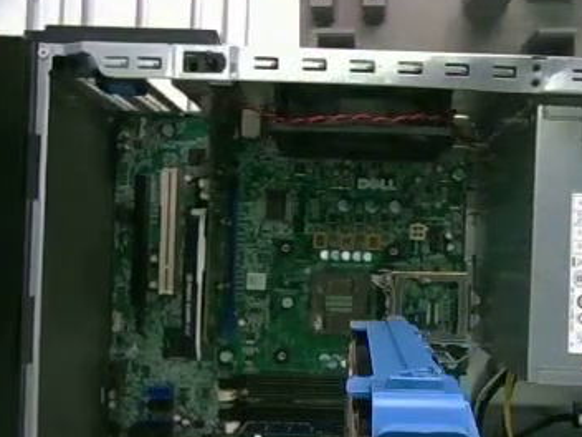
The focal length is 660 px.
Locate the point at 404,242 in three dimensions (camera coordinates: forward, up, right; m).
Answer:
(0.451, -0.017, 0.079)

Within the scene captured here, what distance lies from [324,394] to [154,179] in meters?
0.190

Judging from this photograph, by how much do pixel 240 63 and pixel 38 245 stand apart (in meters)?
0.126

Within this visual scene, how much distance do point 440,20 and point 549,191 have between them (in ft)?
0.683

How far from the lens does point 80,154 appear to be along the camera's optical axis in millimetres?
393

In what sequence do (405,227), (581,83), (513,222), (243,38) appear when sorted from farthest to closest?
(243,38) → (405,227) → (513,222) → (581,83)

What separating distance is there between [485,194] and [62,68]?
260 millimetres

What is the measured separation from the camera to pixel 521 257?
324 millimetres

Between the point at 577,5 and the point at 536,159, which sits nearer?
the point at 536,159

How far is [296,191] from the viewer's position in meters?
0.461

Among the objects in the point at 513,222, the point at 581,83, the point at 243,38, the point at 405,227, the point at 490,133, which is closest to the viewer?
the point at 581,83

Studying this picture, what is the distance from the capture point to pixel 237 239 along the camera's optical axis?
0.460 meters

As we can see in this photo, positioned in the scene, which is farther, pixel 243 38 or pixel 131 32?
pixel 243 38

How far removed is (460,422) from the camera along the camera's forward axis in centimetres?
11.1

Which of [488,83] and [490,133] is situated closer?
[488,83]

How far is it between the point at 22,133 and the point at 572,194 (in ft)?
0.854

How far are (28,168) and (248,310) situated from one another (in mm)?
189

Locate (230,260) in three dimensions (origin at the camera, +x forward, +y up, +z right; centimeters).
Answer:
(44.7, -2.9, -3.9)

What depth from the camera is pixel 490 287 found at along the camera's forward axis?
39.7cm

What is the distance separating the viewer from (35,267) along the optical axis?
316 millimetres

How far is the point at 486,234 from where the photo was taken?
410 mm

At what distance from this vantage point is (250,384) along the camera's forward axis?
44.8cm

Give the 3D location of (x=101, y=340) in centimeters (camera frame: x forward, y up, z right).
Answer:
(44.8, -8.1, -12.5)
